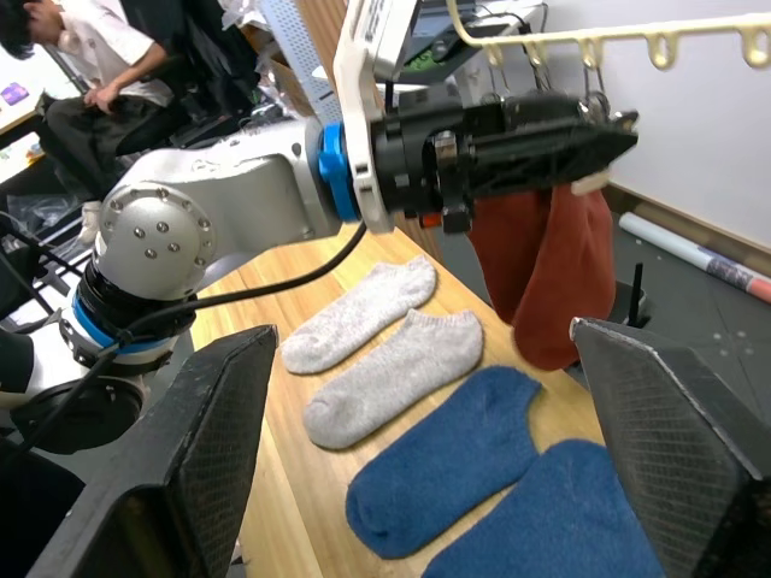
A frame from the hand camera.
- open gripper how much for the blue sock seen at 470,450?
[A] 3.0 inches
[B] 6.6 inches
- A
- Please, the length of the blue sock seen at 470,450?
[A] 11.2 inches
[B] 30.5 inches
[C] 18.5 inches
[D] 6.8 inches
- D
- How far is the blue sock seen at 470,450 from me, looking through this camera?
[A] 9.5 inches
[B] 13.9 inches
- B
